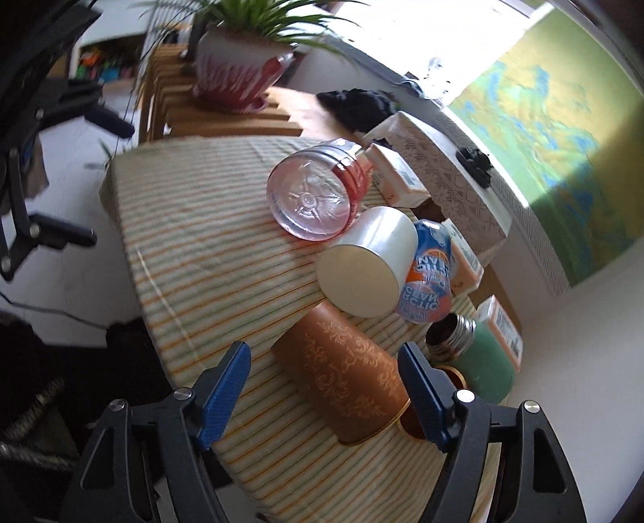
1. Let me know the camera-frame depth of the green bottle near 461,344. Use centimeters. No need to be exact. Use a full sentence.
The green bottle near 461,344 has a depth from the camera of 21 centimeters.
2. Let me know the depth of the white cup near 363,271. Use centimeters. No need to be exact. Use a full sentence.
The white cup near 363,271 has a depth from the camera of 19 centimeters.
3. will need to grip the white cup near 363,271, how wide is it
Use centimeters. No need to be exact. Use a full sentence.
The true width of the white cup near 363,271 is 7 centimeters.
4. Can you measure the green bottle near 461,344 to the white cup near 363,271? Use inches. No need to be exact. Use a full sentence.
The real-world distance between the green bottle near 461,344 and the white cup near 363,271 is approximately 5 inches.
